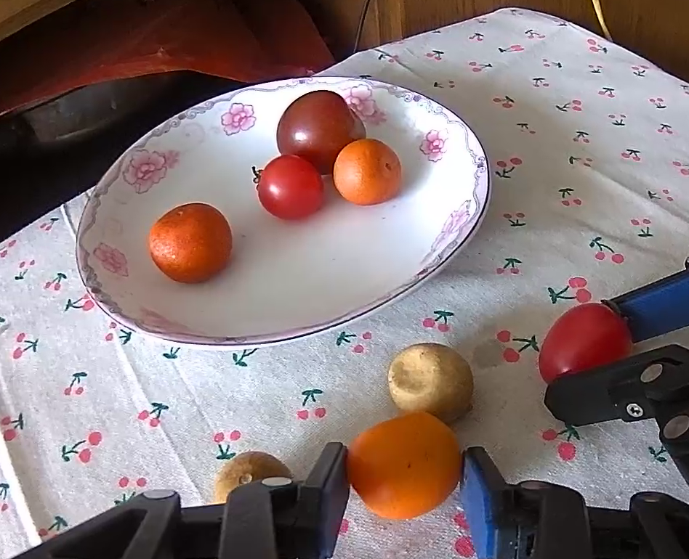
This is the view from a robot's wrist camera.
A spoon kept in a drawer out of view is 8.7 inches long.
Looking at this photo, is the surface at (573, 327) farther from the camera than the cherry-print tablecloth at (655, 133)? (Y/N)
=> N.
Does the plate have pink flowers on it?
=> Yes, it does.
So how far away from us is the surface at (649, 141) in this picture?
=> Roughly 26.7 centimetres.
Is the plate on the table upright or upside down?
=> The plate is upright, with its inside facing up.
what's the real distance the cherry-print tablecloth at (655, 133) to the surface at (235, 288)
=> Roughly 24.7 centimetres.
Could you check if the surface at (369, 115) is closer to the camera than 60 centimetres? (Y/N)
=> Y.
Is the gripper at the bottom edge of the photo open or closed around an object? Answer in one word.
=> Closed
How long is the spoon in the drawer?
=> The spoon is 8.7 inches long.
